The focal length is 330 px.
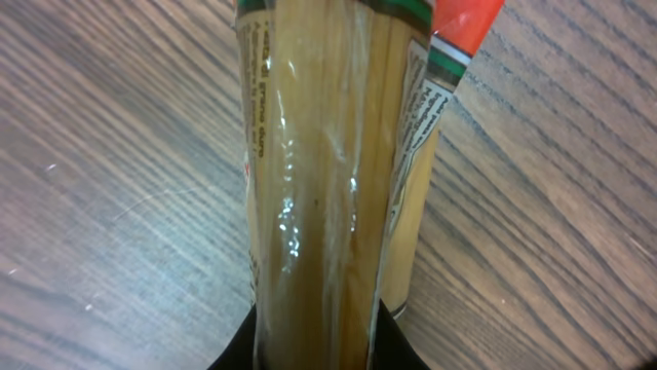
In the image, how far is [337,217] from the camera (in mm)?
61

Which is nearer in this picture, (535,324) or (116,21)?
(116,21)

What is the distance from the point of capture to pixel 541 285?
12.6cm

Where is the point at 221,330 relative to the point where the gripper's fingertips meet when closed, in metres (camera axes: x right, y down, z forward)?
(-0.043, 0.026, 0.043)

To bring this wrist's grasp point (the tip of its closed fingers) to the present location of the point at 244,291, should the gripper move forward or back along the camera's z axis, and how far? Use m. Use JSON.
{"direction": "forward", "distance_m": 0.037}

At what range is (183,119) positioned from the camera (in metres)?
0.117

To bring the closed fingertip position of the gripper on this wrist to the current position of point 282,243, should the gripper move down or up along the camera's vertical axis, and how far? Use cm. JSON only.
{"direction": "up", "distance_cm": 2.4}

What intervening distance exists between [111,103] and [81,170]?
1.13 inches

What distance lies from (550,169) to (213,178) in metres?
0.120

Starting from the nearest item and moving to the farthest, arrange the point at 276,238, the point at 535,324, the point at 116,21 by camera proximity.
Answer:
the point at 276,238
the point at 116,21
the point at 535,324

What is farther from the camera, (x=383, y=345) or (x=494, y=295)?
(x=494, y=295)

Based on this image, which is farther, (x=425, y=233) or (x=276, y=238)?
(x=425, y=233)

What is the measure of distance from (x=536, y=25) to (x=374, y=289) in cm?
9.9

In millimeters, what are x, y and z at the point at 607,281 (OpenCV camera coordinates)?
(106, 37, 124)

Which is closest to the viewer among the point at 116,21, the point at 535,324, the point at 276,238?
the point at 276,238

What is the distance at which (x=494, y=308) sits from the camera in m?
0.129

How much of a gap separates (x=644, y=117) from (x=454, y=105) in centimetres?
6.3

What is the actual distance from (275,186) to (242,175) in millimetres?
63

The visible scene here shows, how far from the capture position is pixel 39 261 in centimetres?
13.4

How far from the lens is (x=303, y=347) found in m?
0.062

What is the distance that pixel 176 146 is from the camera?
11.9 cm

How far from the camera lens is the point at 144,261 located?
0.132 m

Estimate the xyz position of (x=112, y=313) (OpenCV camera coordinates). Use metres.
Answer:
(-0.090, 0.055, 0.139)

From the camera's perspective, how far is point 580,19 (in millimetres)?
103

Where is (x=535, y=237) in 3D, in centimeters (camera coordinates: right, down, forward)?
(7.7, 2.0, 12.1)

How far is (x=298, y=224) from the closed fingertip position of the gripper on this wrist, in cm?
4.4

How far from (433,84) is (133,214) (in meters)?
0.118
